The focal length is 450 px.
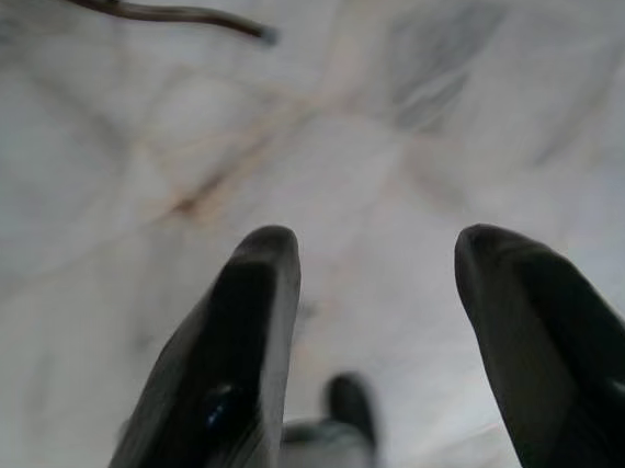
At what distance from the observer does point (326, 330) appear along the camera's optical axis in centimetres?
64.5

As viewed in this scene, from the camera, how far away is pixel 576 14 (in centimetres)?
75.4

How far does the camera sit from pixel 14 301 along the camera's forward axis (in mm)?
781

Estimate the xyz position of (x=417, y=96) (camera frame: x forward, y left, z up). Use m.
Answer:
(0.716, -0.170, 0.224)

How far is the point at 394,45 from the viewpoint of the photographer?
29.45 inches

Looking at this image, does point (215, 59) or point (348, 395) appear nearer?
point (348, 395)

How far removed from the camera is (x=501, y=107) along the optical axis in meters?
0.711

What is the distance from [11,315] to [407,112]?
2.485 feet

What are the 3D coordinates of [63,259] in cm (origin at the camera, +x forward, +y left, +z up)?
(77.9, 43.5, -4.4)

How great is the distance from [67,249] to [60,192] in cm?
10.4

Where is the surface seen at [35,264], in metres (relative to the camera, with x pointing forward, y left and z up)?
(0.785, 0.486, -0.054)

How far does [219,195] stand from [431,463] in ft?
1.653

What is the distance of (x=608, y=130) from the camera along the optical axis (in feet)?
2.344

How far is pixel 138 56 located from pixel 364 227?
523mm

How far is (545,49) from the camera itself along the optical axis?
2.437 feet

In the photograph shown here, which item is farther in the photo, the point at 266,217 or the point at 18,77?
the point at 18,77

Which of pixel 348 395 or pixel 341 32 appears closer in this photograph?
pixel 348 395

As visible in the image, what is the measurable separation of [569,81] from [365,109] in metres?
0.352

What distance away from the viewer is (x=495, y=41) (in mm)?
743

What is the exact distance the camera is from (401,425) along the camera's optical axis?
0.601 meters

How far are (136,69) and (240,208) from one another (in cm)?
33.7
